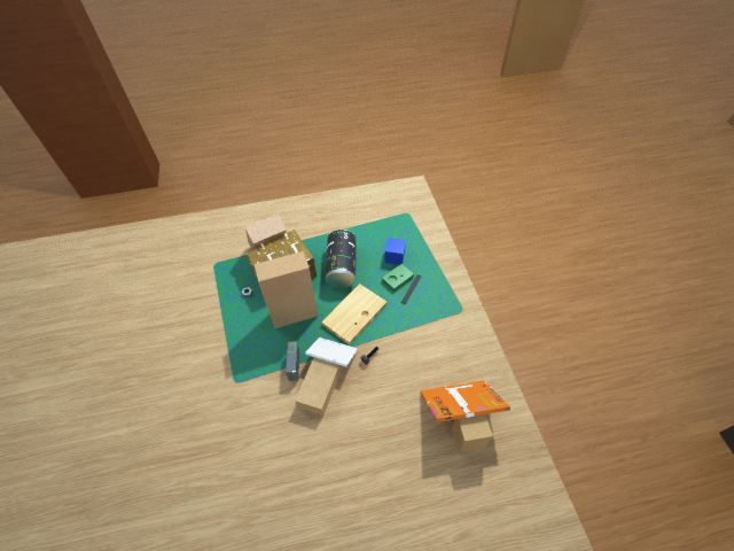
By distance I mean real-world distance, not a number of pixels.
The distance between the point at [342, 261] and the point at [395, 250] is 126 millimeters.
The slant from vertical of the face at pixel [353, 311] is 90°.
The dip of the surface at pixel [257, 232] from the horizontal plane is 24°.
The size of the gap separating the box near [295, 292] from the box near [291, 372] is 61 millimeters.
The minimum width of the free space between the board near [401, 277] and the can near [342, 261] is 59 millimeters.
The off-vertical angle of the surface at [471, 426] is 90°.
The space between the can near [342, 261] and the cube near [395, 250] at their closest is 65 millimeters.
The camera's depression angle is 53°.
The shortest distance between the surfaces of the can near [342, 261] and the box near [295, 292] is 41 millimeters.
